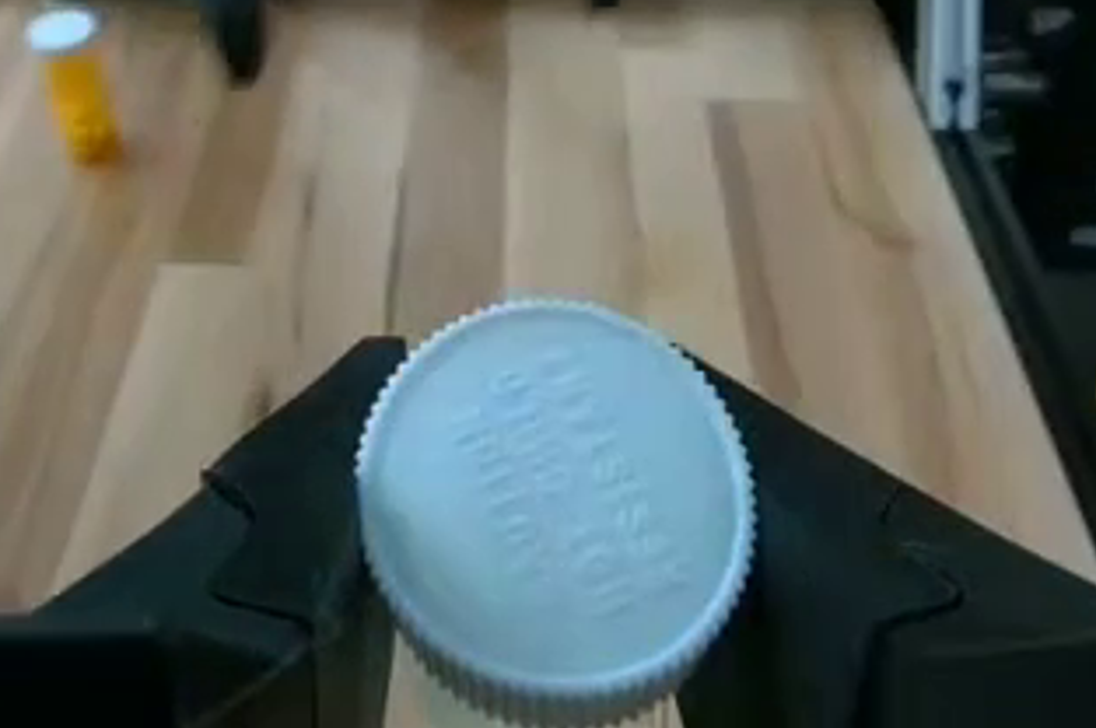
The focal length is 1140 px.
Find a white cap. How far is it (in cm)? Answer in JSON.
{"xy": [555, 505], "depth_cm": 7.2}
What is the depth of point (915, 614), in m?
0.059
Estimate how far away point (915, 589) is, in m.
0.062
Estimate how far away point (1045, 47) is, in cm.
56.6
